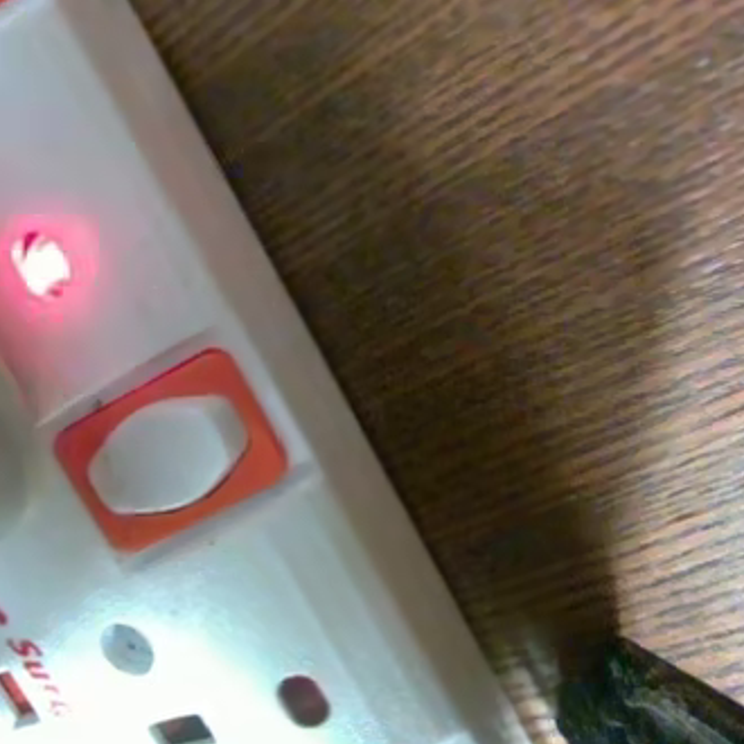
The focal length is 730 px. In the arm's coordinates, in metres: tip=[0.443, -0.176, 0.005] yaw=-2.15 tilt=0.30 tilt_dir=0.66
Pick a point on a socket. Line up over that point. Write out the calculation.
Socket: pixel (237, 587)
Where the gripper would land: (271, 670)
Gap right in the picture ~ -0.001 m
Gap up in the picture ~ 0.020 m
Picture right, in the arm's axes = (cos(yaw), sin(yaw)) = (cos(-2.15), sin(-2.15)) = (-0.547, -0.837)
Picture up, in the arm's axes = (-sin(yaw), cos(yaw)) = (0.837, -0.547)
Move = gap right * picture right + gap up * picture up = -0.001 * (-0.547, -0.837) + 0.020 * (0.837, -0.547) = (0.017, -0.010) m
Goal = tip + move = (0.443, -0.176) + (0.017, -0.010) = (0.460, -0.186) m
Distance to move = sqrt(0.017**2 + (-0.010)**2) = 0.01972 m
Lined up to begin with (within 0.02 m)? 0.01972 < 0.02, so yes
